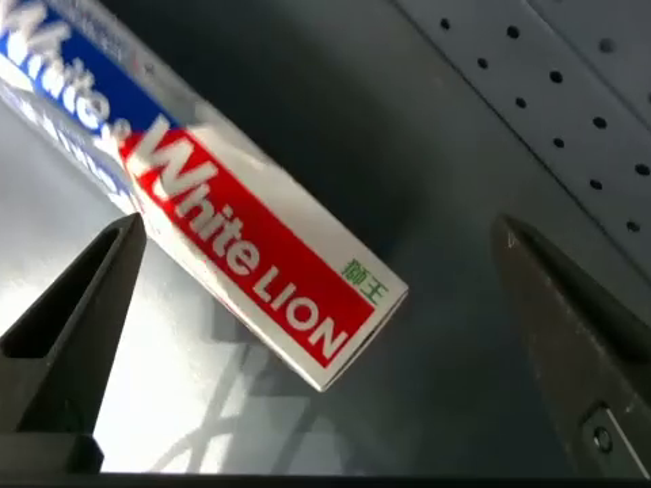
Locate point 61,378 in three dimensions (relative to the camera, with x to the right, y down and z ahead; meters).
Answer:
(-0.046, 0.024, 0.075)

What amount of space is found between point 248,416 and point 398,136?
0.508ft

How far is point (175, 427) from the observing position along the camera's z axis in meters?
0.188

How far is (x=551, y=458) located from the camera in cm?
22.3

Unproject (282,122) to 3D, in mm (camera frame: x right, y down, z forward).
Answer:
(-21, -62, 226)

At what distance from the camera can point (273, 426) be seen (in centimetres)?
19.7

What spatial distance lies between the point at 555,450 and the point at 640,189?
127 mm

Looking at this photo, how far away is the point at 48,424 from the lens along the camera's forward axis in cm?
6.9

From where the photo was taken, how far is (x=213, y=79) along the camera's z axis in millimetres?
223

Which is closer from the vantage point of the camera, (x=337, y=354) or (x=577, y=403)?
(x=577, y=403)

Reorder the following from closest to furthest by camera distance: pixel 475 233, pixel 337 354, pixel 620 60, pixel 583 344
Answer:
pixel 583 344 → pixel 337 354 → pixel 620 60 → pixel 475 233

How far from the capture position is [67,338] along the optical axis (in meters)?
0.078

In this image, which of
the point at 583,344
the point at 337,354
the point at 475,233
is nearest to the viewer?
the point at 583,344

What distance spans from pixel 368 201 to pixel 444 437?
0.119 meters

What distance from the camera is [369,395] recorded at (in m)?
0.213

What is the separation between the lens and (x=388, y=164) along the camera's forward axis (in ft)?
0.760

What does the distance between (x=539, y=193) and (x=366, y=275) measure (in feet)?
0.454

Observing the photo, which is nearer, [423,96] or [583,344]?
[583,344]

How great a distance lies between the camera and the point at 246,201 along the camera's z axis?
0.146 m

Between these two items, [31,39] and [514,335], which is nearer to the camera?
[31,39]

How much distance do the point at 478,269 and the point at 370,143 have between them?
0.084 metres

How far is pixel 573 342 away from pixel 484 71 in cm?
17.3

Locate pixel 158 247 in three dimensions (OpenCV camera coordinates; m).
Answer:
(-0.076, 0.002, 0.197)
